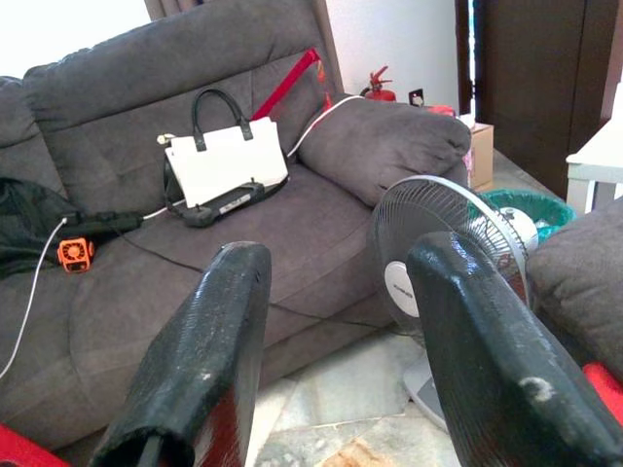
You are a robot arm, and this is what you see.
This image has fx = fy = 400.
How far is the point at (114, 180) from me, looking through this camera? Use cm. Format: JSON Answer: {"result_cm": 112}
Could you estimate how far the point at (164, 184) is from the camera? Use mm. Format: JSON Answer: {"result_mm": 1122}
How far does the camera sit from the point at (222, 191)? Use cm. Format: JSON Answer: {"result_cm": 102}
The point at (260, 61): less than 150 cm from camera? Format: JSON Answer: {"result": true}
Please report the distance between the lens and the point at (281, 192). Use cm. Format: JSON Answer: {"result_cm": 102}
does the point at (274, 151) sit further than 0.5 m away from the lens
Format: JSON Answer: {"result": true}
